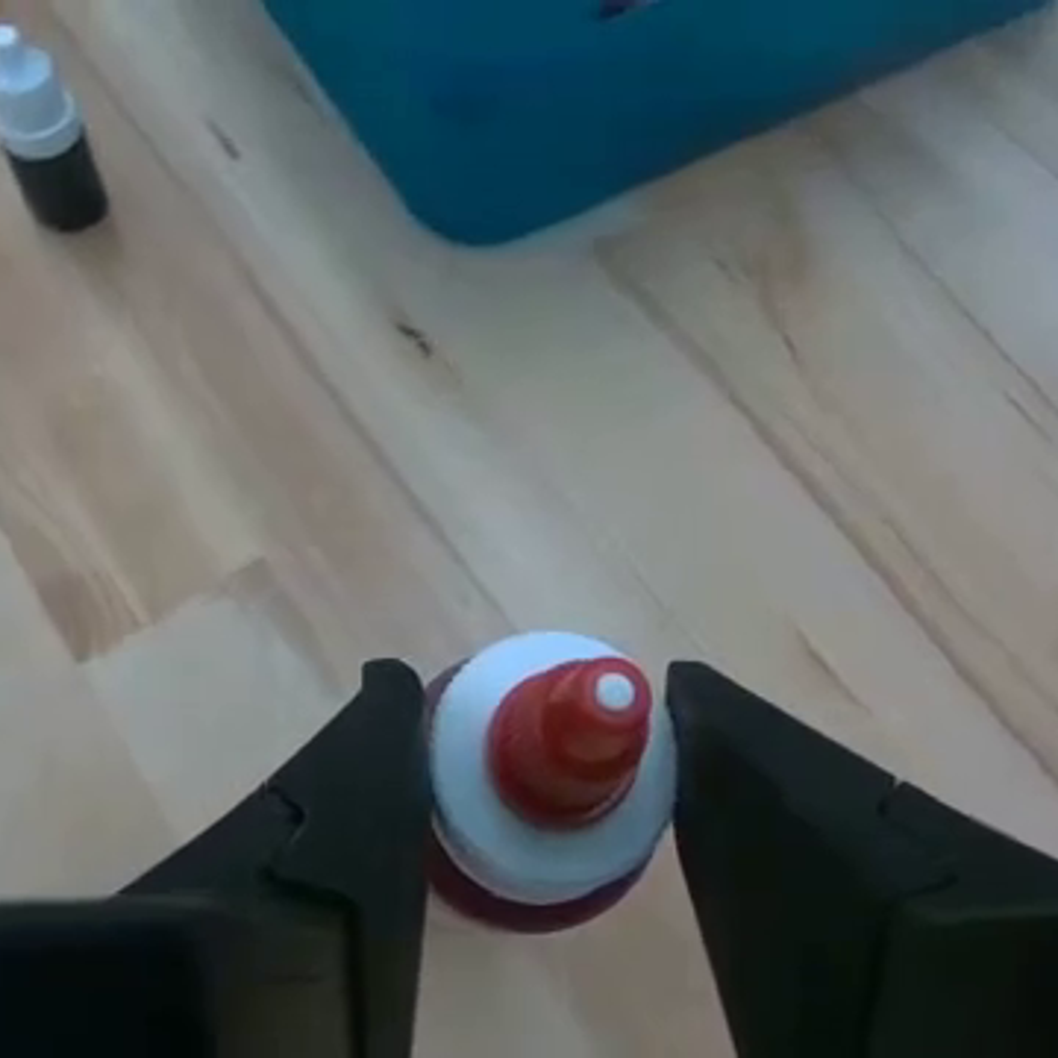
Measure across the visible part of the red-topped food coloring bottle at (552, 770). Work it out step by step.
Actual size ≈ 3.3 cm
Edge pixels: (552, 633), (552, 930)
Apparent size = 930 - 633 = 297 px
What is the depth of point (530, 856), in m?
0.095
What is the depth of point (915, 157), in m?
0.267
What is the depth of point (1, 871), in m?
0.178
